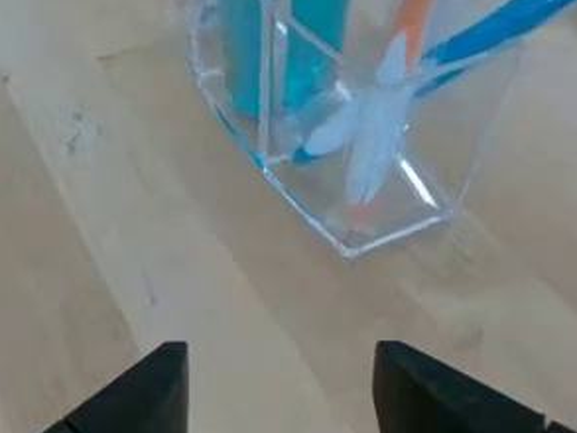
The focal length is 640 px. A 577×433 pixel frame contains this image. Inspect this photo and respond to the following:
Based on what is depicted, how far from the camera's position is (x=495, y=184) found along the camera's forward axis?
273mm

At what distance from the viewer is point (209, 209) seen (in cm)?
25.5

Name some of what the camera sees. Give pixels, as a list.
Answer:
- toothbrushing station (345, 87)

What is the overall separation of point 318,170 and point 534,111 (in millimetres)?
110

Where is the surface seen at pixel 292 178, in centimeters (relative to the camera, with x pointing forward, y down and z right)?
(26.7, -1.6, 0.1)

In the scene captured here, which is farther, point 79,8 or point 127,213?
point 79,8

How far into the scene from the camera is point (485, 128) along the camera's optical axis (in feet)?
0.972

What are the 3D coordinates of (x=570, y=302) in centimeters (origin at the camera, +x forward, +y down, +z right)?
(23.5, 3.1, 9.9)

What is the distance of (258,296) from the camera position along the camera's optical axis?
8.96 inches

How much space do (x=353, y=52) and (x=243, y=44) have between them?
3.51 inches

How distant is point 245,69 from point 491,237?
119mm

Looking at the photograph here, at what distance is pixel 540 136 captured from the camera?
0.294 m

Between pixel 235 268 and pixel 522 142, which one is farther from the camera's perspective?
pixel 522 142

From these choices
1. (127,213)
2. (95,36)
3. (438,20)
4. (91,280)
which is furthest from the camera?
(95,36)

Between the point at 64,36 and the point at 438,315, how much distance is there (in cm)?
23.8

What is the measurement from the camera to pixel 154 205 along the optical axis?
25.4cm

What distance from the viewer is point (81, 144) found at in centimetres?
27.5

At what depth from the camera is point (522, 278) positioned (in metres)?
0.241
